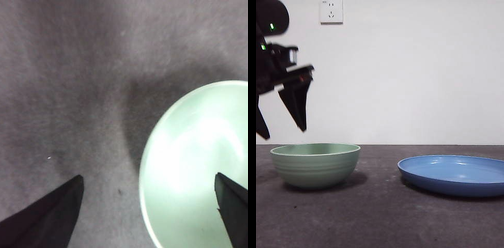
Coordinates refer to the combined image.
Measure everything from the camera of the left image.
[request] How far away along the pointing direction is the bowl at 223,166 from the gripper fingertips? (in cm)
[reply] The forward distance from the fingertips along the gripper's pointing direction to the bowl at 223,166 is 8 cm.
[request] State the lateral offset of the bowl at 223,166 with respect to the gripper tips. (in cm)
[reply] Relative to the jaws, the side-to-side position of the bowl at 223,166 is 6 cm to the right.
